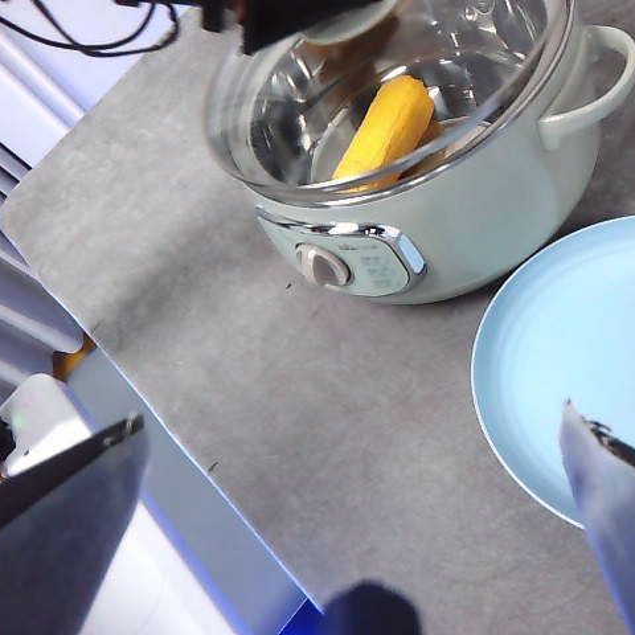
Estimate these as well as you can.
Please give the horizontal and the vertical move that line up the jaws with the lid seen at column 289, row 105. Report lengths in meters.
left by 0.053 metres; up by 0.057 metres
For the fingers to point straight at the corn seen at column 392, row 128, how much horizontal and vertical travel is needed, in meters?
right by 0.024 metres; up by 0.043 metres
left shift needed to align gripper with the knob seen at column 320, row 267? (Y/N)
Y
The knob seen at column 320, row 267 — how far ahead of the fingertips along the approach axis, in meters?
0.248 metres
Determine the axial distance between the fingertips and the corn seen at column 392, row 128. Report lengths in meters.
0.321 metres
